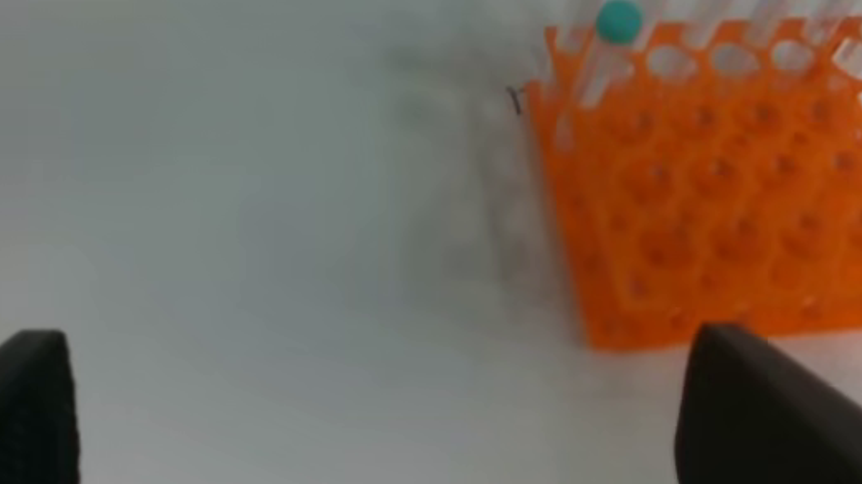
Question: tool tip to the rack located at [709, 215], distance please
In mm, please.
Answer: 405 millimeters

